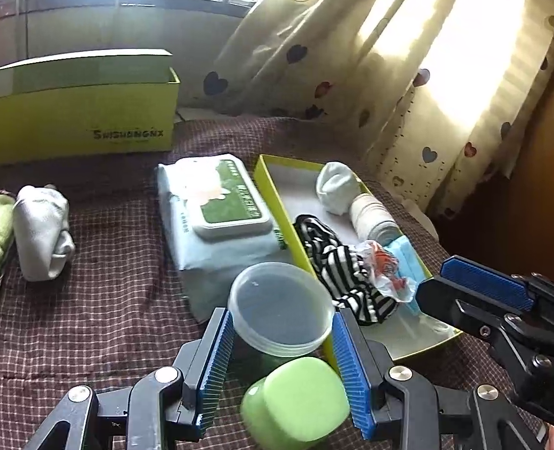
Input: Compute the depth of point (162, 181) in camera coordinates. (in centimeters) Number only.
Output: 25.3
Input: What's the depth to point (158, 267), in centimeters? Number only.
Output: 24.3
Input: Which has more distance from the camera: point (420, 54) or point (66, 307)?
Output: point (420, 54)
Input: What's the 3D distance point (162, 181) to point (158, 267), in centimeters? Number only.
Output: 7.5
